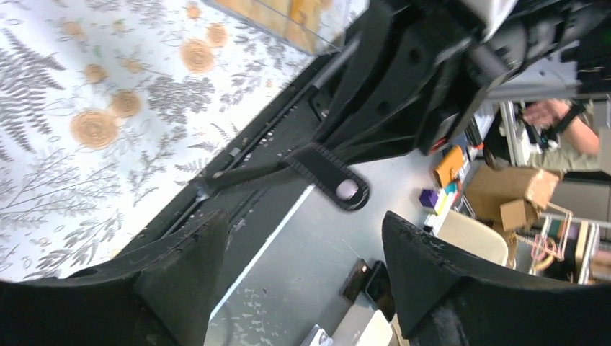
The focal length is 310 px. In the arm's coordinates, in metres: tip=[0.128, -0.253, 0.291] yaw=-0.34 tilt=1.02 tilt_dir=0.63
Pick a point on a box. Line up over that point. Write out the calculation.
Box: at (306, 21)
Spot straight below the gripper: (140, 175)
Gap right in the image ~ 0.248 m
Gap up in the image ~ 0.232 m
Image right, in the arm's axes = (cos(yaw), sin(yaw)) = (cos(-0.34), sin(-0.34)) = (0.943, -0.333)
Image up, in the arm's axes = (-sin(yaw), cos(yaw)) = (0.333, 0.943)
Move = gap right * image right + gap up * image up = 0.248 * (0.943, -0.333) + 0.232 * (0.333, 0.943) = (0.311, 0.136) m
Goal = tip + move = (0.128, -0.253) + (0.311, 0.136) = (0.439, -0.117) m
Length of the move = sqrt(0.311**2 + 0.136**2) = 0.339 m
Lined up to begin with (within 0.02 m)? 0.339 >= 0.02, so no
